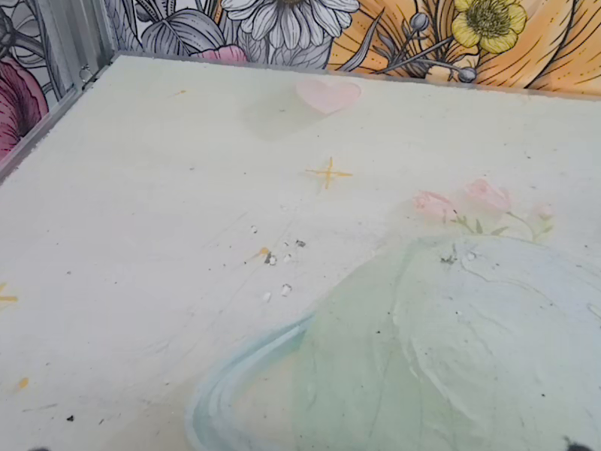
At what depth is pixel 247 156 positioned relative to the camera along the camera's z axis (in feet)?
1.120

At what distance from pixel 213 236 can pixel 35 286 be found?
9.2 cm

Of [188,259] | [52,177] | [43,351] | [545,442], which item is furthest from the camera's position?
[52,177]

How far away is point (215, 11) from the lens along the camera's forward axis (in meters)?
0.449

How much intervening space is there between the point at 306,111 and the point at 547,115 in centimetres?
18.2

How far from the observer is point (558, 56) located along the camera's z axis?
41.7 cm

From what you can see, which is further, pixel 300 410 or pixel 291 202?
pixel 291 202

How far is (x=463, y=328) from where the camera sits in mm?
246

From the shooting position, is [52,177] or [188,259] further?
[52,177]

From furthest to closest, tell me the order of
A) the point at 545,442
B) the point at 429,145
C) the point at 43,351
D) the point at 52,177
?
1. the point at 429,145
2. the point at 52,177
3. the point at 43,351
4. the point at 545,442

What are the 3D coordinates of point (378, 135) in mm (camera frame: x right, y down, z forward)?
(56, -61, 358)

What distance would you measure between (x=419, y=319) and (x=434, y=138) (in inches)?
5.94

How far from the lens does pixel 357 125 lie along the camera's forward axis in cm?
36.8

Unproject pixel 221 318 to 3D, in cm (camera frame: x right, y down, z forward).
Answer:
(-3.8, 4.1, 25.1)

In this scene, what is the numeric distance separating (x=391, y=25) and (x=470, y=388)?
1.001 ft

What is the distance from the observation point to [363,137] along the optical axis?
0.356m

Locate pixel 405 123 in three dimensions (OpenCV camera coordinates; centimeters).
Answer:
(7.7, -7.1, 36.8)

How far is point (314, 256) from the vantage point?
0.279 meters

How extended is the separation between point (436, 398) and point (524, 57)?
31.7 cm

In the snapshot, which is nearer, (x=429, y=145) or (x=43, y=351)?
(x=43, y=351)

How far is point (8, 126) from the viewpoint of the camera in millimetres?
413

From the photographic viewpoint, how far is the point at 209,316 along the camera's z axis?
0.252 m

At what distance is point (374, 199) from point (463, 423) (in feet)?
0.444
